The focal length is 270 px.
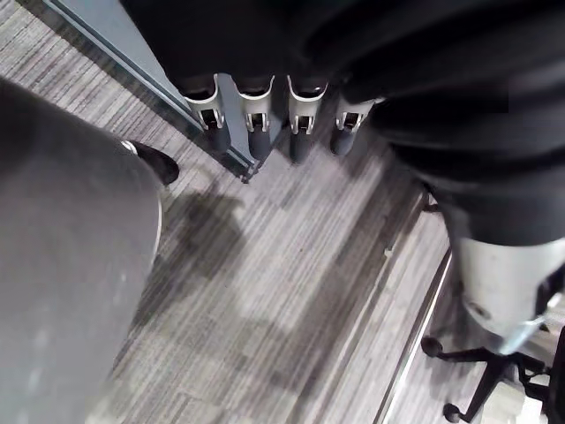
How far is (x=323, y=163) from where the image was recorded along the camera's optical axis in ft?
2.344

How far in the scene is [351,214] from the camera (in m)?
0.764

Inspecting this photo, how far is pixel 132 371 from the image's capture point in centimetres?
52.7

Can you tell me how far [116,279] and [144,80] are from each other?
1.225 feet

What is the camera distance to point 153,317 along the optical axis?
21.30 inches

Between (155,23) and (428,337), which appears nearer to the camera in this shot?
(155,23)

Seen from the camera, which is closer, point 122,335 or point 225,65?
point 225,65

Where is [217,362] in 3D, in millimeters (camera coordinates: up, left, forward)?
(-315, 164, 602)

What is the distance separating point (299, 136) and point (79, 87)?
52.8cm

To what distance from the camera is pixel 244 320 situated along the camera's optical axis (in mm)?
628

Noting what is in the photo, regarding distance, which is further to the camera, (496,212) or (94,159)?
(94,159)

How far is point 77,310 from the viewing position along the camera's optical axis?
0.105 m

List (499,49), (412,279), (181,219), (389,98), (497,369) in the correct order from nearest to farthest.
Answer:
(499,49) < (389,98) < (181,219) < (412,279) < (497,369)

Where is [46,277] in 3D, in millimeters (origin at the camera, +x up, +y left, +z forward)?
(-20, 84, 93)

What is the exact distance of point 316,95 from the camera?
0.126m

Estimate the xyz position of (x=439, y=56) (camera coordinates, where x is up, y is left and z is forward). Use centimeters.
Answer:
(3.1, -2.8, 5.2)

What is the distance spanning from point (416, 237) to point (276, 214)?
0.507 metres

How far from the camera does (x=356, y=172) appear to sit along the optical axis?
0.766 meters

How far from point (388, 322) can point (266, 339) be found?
16.12 inches

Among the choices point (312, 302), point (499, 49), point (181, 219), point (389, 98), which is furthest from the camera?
point (312, 302)

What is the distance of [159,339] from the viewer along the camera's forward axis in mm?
547

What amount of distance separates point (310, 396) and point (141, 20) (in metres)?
0.832

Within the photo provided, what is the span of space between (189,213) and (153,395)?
0.372 m
